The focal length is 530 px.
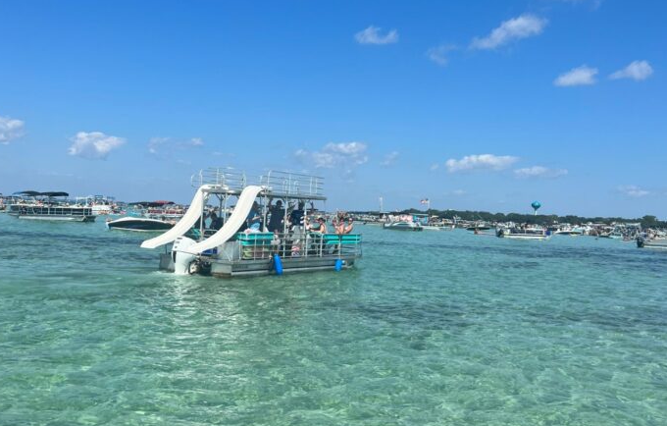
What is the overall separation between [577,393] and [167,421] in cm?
841

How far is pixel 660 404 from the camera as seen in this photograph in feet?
35.6

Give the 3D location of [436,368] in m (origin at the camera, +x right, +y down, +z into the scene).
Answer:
(2.42, 3.67, 12.39)

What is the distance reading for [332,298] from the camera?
21.1 meters

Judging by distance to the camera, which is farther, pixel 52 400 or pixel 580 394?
pixel 580 394

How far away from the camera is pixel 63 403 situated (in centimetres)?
904

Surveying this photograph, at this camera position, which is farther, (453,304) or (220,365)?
(453,304)

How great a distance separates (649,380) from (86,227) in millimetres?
78940

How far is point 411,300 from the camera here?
867 inches

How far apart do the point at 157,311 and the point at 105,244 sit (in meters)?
32.6

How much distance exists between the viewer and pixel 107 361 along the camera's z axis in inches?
453

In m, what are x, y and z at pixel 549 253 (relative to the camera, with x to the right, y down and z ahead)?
(28.50, 5.38, 69.45)

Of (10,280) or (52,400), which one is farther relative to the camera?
(10,280)

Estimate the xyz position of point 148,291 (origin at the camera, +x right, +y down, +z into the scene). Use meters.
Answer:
(-7.29, 3.08, 20.68)

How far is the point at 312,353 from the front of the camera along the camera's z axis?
42.6 ft

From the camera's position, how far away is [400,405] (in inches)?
391

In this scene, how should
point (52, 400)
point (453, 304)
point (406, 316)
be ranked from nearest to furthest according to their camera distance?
point (52, 400), point (406, 316), point (453, 304)

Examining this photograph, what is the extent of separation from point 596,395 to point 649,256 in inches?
2870

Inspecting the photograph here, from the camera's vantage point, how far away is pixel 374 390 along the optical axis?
10.7 meters

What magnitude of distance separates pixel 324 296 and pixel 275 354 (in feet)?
29.0

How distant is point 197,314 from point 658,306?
69.4 ft

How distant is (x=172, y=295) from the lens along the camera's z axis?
64.8ft

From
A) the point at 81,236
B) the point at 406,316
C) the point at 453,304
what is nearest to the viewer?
the point at 406,316
